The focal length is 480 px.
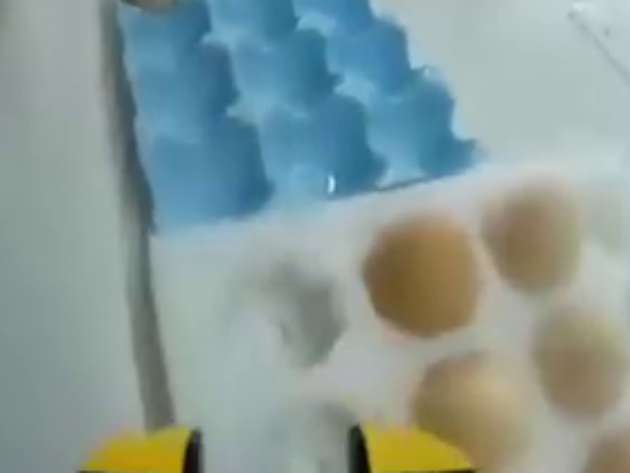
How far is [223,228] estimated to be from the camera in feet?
0.536

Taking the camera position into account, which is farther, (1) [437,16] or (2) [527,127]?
(1) [437,16]

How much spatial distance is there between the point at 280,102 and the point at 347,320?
10.2cm

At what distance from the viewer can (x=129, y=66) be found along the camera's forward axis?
195 mm

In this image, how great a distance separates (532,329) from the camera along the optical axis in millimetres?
155

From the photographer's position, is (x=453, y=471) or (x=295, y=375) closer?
(x=453, y=471)

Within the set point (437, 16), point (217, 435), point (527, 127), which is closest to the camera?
point (217, 435)

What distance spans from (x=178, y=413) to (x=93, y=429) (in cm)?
4.7

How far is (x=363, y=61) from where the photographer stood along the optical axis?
22.9cm

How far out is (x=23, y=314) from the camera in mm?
166

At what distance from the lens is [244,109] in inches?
7.28

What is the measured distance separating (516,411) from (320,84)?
6.24 inches

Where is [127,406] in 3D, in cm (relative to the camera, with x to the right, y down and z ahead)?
(-6.8, 6.4, 15.7)

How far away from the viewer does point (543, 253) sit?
0.159 metres

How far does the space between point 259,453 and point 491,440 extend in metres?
0.070

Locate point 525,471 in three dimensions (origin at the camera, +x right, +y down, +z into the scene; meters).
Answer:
(0.068, 0.075, 0.127)

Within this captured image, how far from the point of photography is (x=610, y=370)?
0.140m

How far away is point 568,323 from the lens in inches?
5.97

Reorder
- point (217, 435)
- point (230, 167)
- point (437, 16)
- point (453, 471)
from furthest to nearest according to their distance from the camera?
point (437, 16)
point (230, 167)
point (217, 435)
point (453, 471)

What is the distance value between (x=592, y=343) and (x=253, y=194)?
0.447 ft

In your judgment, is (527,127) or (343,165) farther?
(527,127)

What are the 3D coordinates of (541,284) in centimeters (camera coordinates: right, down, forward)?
(8.4, 1.9, 16.1)

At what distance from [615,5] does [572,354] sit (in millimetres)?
414
